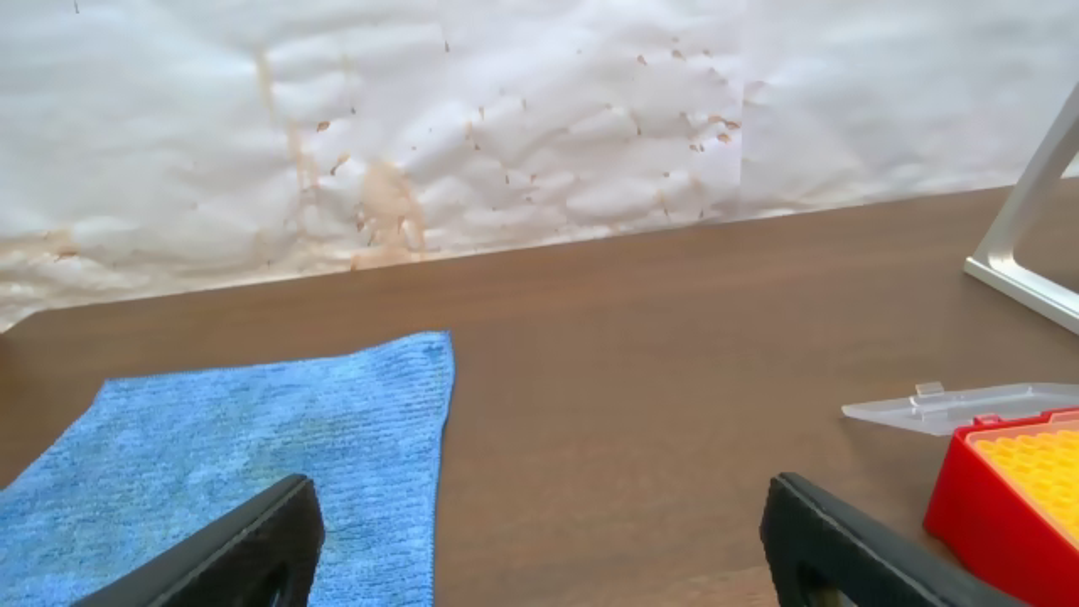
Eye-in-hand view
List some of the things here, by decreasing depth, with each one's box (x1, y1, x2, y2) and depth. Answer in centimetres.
1. white metal stand: [964, 86, 1079, 334]; 44.0 cm
2. blue cloth: [0, 332, 455, 605]; 36.1 cm
3. red plastic box: [924, 408, 1079, 607]; 21.7 cm

